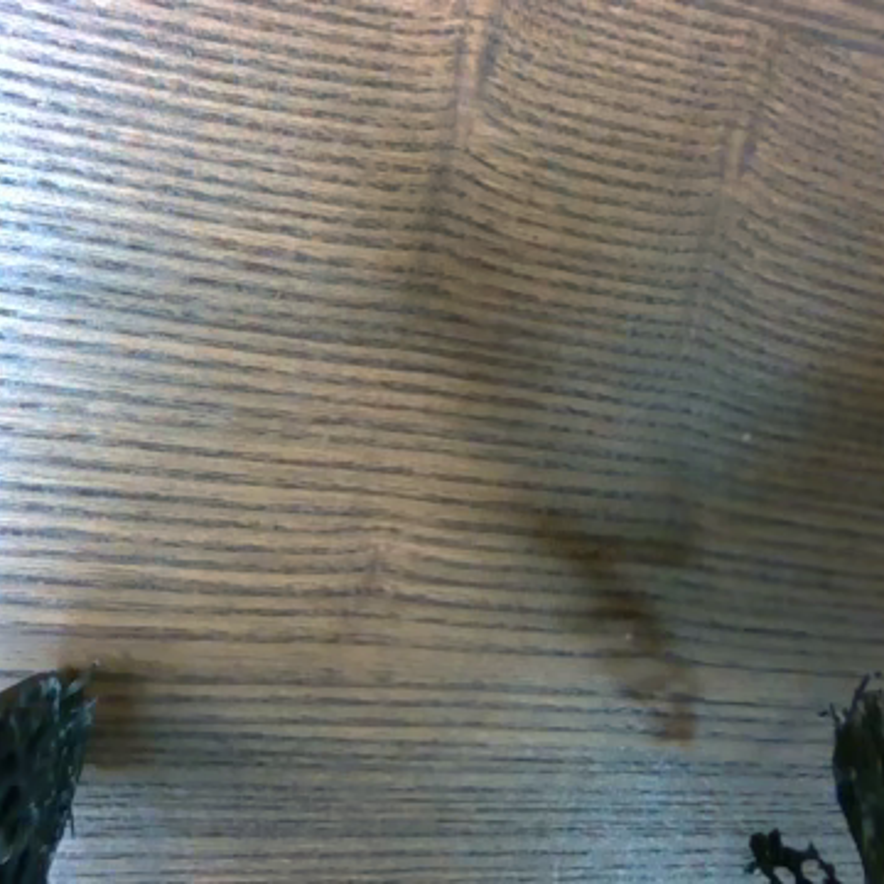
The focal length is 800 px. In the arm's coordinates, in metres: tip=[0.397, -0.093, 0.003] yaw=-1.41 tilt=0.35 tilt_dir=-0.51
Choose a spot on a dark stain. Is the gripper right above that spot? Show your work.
Dark stain: pixel (637, 644)
Where the gripper would land: (441, 673)
Gap right in the image ~ 0.029 m
Gap up in the image ~ 0.001 m
Image right, in the arm's axes = (cos(yaw), sin(yaw)) = (cos(-1.41), sin(-1.41)) = (0.160, -0.987)
Image up, in the arm's axes = (-sin(yaw), cos(yaw)) = (0.987, 0.160)
Move = gap right * image right + gap up * image up = 0.029 * (0.160, -0.987) + 0.001 * (0.987, 0.160) = (0.006, -0.028) m
New position = tip + move = (0.397, -0.093) + (0.006, -0.028) = (0.403, -0.121) m
Length of the move = sqrt(0.006**2 + (-0.028)**2) = 0.029 m
Lined up (within 0.02 m)? 0.029 >= 0.02, so no
